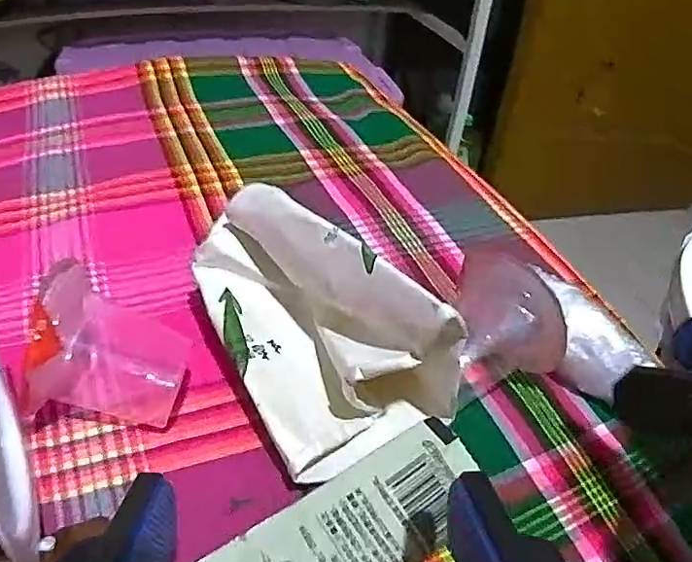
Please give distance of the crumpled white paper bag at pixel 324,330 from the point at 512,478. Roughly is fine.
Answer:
7 cm
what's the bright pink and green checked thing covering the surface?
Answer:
It's a plaid cloth.
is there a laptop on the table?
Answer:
No, there's no laptop on the table.
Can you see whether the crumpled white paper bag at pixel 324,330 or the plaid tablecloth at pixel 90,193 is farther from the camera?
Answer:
the plaid tablecloth
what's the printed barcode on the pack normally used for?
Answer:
Scanning to identify the product
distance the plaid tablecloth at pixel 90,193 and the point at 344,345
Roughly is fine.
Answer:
16 cm
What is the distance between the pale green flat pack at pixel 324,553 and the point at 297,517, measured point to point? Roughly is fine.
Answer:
1 cm
